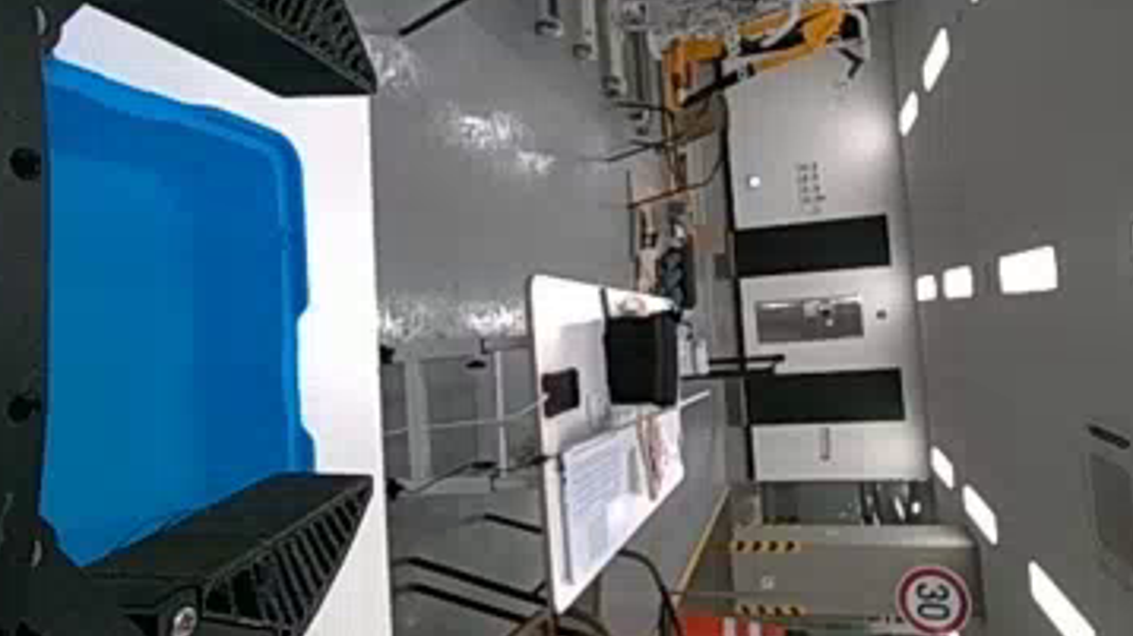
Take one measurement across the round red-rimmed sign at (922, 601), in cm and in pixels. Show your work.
Physical size ~ 45.9 cm
Opposite edges: (897, 601), (970, 601)
Size in the image = 970 - 897 = 73 px
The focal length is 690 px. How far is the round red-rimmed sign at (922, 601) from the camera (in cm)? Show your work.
Distance = focal length * physical size / size in the image = 690 * 45.9 / 73 = 433.8 cm
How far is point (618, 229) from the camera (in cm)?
433.5
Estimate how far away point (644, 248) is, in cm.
473.8
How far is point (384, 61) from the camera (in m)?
2.108
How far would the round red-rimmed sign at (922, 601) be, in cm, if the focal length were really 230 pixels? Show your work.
Distance = focal length * physical size / size in the image = 230 * 45.9 / 73 = 144.6 cm
